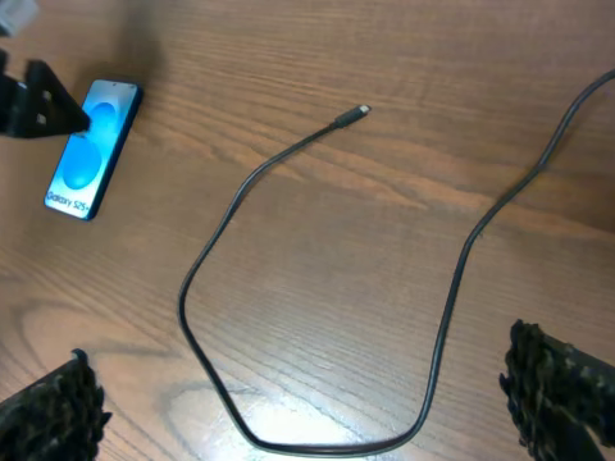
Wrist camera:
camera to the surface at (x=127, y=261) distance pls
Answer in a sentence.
Seen from the camera, the surface at (x=127, y=261) lies at a depth of 40.0 cm.
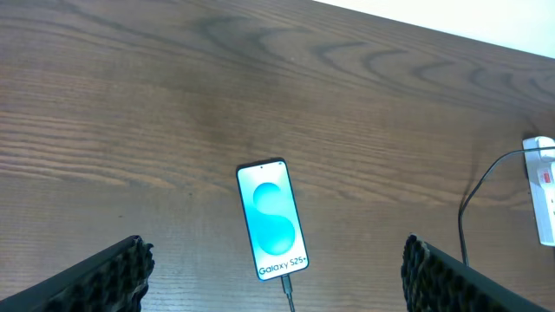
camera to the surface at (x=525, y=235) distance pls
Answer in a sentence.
Seen from the camera, the surface at (x=525, y=235) lies at a depth of 51.6 cm.
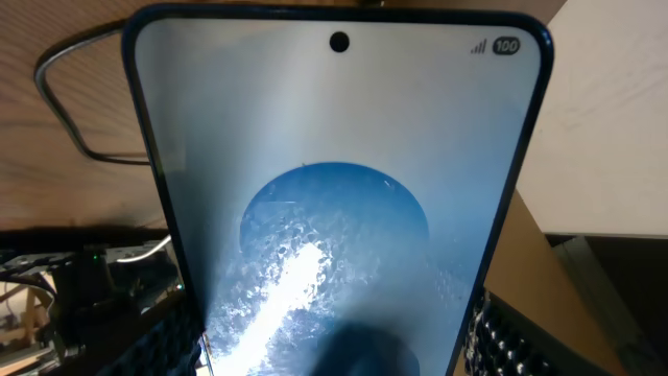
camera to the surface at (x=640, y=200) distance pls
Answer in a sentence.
Seen from the camera, the surface at (x=640, y=200) lies at a depth of 52.4 cm.
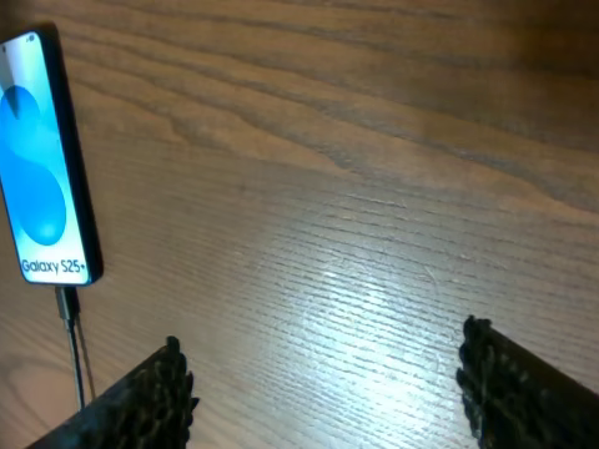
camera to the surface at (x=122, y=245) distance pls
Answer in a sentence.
Seen from the camera, the surface at (x=122, y=245) lies at a depth of 25.2 cm.
